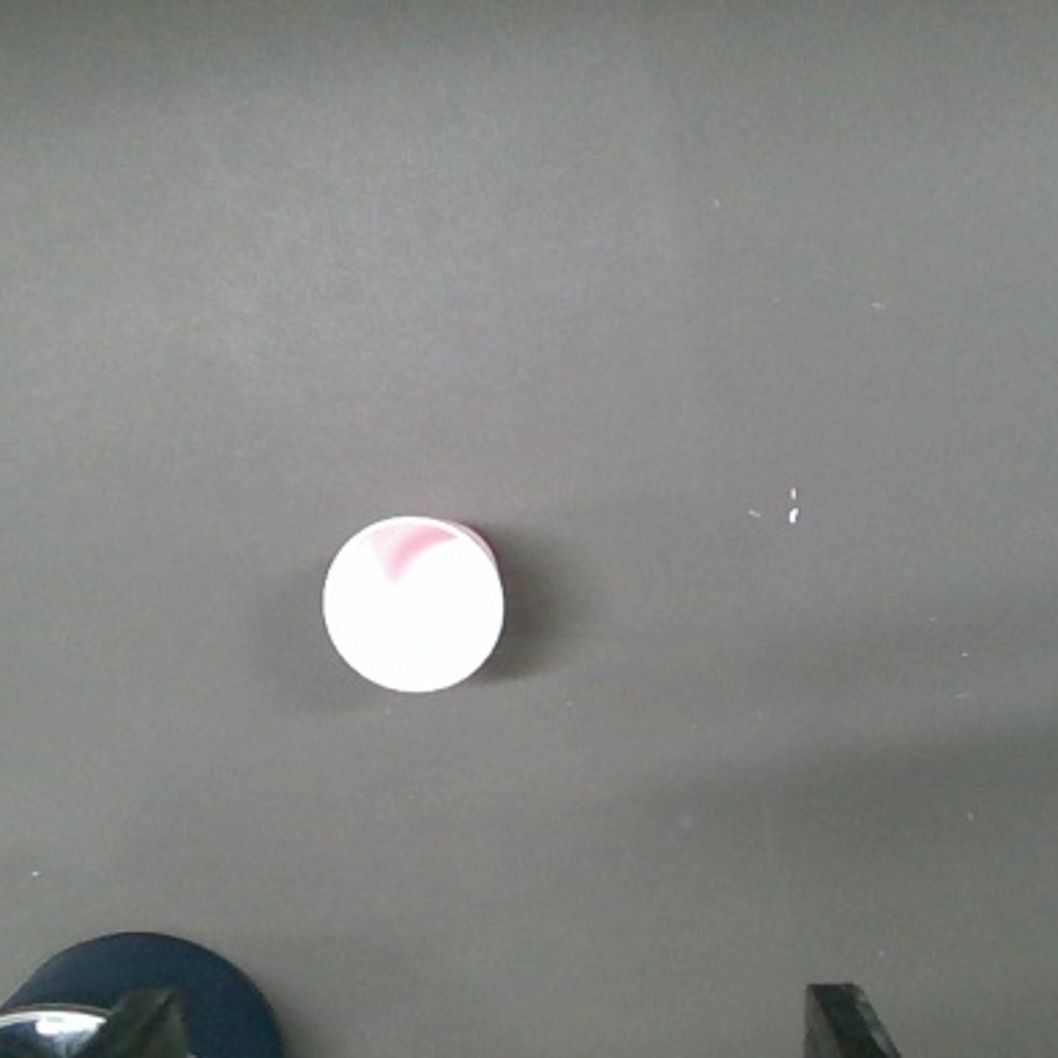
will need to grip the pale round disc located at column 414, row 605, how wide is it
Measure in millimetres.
77
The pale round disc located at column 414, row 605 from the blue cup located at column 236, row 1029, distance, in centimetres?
24.7
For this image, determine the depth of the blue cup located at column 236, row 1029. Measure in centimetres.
54.9
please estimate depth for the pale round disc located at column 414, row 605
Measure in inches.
19.4
